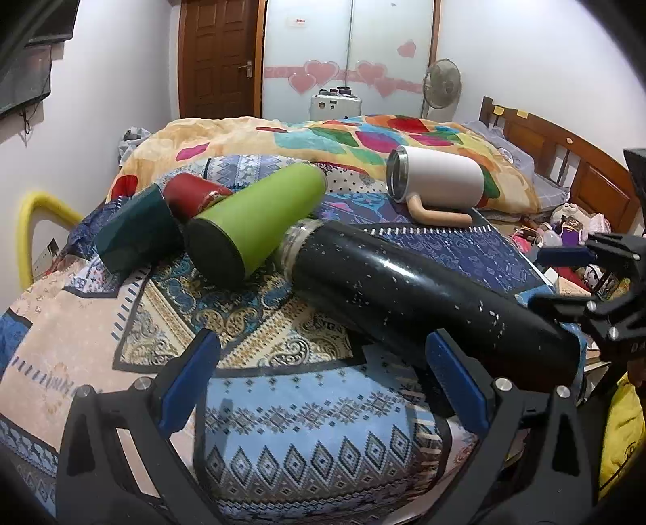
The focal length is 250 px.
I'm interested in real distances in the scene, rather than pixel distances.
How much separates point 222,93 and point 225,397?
280.2 cm

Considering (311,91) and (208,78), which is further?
(208,78)

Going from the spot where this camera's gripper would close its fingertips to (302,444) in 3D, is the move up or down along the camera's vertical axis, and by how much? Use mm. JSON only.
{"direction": "down", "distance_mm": 63}

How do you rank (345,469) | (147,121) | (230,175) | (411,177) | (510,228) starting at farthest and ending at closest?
1. (147,121)
2. (510,228)
3. (230,175)
4. (411,177)
5. (345,469)

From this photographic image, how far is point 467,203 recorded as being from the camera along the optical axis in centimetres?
31.4

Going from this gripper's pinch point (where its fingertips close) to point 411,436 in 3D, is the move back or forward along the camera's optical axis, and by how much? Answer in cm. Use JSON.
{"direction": "back", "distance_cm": 2.3}

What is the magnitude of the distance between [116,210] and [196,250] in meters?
0.534

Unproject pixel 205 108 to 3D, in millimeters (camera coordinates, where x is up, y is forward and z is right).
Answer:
(1623, 2065, -1267)

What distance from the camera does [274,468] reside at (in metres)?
0.093

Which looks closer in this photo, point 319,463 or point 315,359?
point 319,463

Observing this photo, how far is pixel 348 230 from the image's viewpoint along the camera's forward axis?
0.515 feet

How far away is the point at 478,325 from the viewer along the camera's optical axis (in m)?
0.104

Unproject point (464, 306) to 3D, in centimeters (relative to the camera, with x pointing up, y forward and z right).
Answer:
(-2.4, 11.1, 7.2)

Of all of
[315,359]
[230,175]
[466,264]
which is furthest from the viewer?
[230,175]

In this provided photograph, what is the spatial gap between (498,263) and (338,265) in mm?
226

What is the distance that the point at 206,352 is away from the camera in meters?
0.092

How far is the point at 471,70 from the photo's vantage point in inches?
47.73

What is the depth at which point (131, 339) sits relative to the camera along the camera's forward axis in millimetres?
143

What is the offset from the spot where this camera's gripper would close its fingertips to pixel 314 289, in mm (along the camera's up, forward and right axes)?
(17, 19, -5)

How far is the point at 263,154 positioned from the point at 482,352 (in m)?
0.534

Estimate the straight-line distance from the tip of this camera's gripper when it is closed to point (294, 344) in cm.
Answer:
4.1

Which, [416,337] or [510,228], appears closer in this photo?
[416,337]

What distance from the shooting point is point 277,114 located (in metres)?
1.802

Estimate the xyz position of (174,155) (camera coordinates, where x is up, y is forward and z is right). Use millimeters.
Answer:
(273, 522, -392)

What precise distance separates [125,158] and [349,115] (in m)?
1.577

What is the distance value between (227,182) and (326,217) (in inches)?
11.23

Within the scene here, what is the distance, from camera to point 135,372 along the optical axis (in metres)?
0.123
